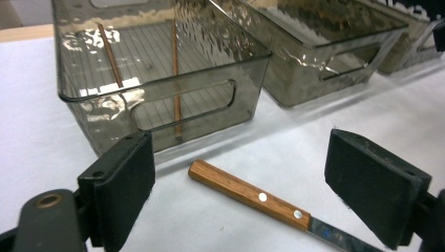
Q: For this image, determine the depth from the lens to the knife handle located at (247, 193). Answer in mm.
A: around 173 millimeters
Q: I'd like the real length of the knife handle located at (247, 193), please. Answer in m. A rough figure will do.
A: around 0.10 meters
